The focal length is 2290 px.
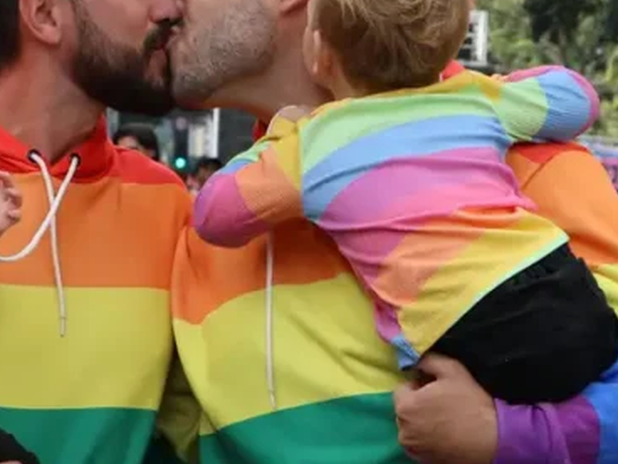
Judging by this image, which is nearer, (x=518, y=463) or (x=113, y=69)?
(x=518, y=463)

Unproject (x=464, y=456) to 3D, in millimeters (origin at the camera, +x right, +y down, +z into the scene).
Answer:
(184, 267, 2760)

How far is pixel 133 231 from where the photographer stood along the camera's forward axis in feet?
10.6

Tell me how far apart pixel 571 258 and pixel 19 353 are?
2.53 ft

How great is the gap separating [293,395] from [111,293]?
0.38 meters

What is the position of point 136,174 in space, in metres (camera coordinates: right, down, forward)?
(-0.25, -0.08, 3.36)

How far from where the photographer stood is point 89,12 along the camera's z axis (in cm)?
333

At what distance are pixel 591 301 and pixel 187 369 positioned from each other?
0.57 metres

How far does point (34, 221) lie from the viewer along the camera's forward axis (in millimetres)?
3184

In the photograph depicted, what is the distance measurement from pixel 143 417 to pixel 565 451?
0.65m

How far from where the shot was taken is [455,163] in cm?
286

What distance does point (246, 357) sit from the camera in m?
2.95

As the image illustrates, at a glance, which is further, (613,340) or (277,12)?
(277,12)

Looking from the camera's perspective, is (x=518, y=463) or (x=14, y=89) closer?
(x=518, y=463)

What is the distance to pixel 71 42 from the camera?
3330 mm

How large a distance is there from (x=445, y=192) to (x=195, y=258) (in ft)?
1.55

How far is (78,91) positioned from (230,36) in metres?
0.24

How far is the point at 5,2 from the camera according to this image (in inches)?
133

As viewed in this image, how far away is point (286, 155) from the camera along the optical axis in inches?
115

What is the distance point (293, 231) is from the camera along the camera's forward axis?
3.00 m

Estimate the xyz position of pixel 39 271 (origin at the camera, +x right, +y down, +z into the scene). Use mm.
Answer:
(-371, 55, 3148)
